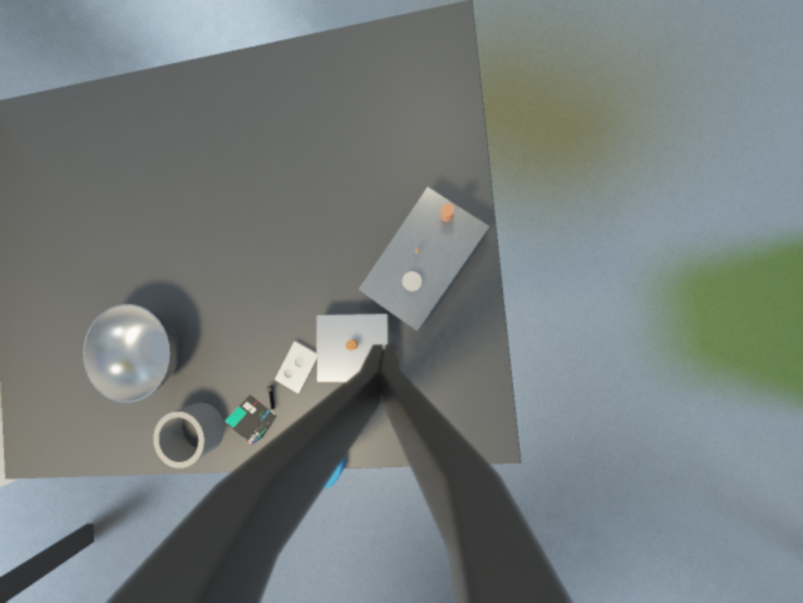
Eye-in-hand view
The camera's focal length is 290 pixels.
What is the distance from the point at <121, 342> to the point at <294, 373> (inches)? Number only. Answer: 13.5
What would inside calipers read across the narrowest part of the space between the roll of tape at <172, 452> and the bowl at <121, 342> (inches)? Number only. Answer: 1.7
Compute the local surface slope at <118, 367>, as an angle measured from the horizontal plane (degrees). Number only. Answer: 49
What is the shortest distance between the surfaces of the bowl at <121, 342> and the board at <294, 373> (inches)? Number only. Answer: 6.8
